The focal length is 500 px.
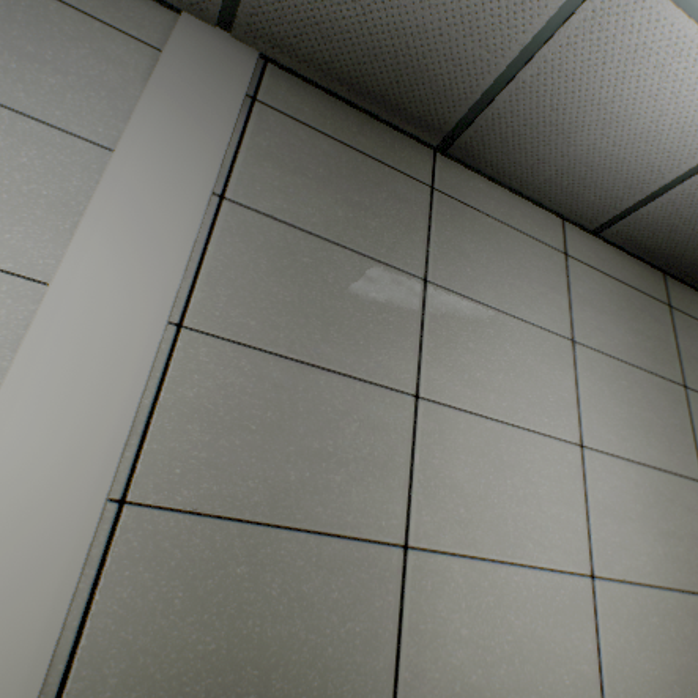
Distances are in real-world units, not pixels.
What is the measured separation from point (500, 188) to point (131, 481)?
79.2 inches

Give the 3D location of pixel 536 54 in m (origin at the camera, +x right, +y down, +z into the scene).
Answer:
(0.69, -1.09, 1.76)

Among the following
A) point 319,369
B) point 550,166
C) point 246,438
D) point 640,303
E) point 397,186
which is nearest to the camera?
point 246,438

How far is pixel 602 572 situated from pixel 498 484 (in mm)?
554

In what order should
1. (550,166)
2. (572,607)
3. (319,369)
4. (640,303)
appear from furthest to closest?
(640,303) > (550,166) > (572,607) > (319,369)

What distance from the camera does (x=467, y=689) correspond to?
1.52m

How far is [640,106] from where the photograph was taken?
6.15ft

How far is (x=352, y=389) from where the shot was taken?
5.48 ft

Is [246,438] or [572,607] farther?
[572,607]

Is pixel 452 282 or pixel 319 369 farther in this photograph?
pixel 452 282

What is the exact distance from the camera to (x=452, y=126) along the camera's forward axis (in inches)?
82.9

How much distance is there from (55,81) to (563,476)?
2.22 meters

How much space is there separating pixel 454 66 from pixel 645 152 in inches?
36.8

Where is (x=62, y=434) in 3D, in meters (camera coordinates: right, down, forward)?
(-0.67, 0.20, 1.26)

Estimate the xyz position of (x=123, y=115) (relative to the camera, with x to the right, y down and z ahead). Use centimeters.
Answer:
(-72, -75, 163)

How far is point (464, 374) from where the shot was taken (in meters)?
1.90

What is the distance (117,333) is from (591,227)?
2.30 metres

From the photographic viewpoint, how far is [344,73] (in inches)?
77.0

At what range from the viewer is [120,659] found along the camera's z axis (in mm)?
1199

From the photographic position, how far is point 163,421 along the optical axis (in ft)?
4.57

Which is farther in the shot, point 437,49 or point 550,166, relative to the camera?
point 550,166

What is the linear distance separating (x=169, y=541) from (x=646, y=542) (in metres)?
1.85

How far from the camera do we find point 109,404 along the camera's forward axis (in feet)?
4.33
